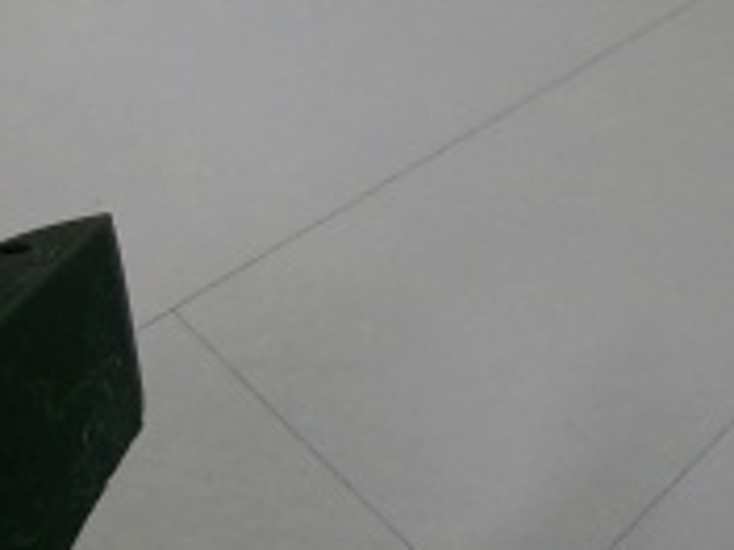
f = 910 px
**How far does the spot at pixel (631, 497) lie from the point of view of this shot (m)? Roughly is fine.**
0.14 m

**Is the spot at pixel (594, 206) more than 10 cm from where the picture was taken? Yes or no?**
Yes

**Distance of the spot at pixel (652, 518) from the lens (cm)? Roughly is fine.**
14 cm

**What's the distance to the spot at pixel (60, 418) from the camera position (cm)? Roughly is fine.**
8 cm

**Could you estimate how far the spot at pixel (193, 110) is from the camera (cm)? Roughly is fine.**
21 cm

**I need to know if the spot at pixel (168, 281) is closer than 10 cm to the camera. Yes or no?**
No

